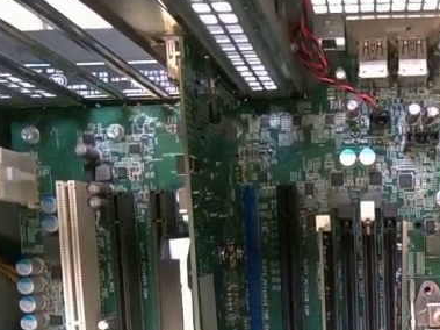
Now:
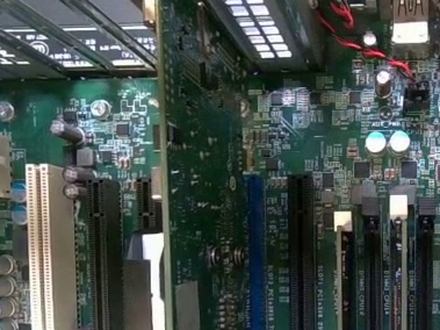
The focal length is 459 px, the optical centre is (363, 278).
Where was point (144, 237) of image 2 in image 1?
[171, 241]
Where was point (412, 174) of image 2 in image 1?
[378, 182]
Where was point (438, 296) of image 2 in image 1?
[402, 281]
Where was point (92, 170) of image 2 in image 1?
[109, 183]
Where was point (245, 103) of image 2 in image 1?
[239, 127]
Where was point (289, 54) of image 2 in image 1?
[275, 87]
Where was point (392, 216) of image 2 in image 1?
[363, 218]
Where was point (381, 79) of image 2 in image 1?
[351, 106]
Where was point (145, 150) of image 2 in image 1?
[154, 166]
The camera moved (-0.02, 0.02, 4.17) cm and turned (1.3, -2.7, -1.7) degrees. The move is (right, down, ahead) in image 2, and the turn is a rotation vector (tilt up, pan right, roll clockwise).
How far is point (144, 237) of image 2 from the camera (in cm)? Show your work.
In image 1: (171, 241)
Lens distortion: small
Corrected for the turn = (171, 241) rotated by (-1.3, 2.7, 1.7) degrees = (197, 247)
Parallax in x = 197 - 144 = 53 px
Pixels from centre = 197 - 363 = -166 px
Depth = (focal length * move right - pixels from centre * move ahead) / parallax = (459 * (-0.02) - (-166) * 4.17) / 53 = (-9.18 - (-692.22)) / 53 = 683.04 / 53 = 12.9 cm
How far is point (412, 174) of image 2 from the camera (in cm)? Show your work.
In image 1: (378, 182)
Lens distortion: small
Corrected for the turn = (378, 182) rotated by (-1.3, 2.7, 1.7) degrees = (402, 193)
Parallax in y = 193 - 174 = 19 px
Pixels from centre = 193 - 278 = -85 px
Depth = (focal length * move down - pixels from centre * move ahead) / parallax = (459 * 0.02 - (-85) * 4.17) / 19 = (9.18 - (-354.45)) / 19 = 363.63 / 19 = 19.1 cm
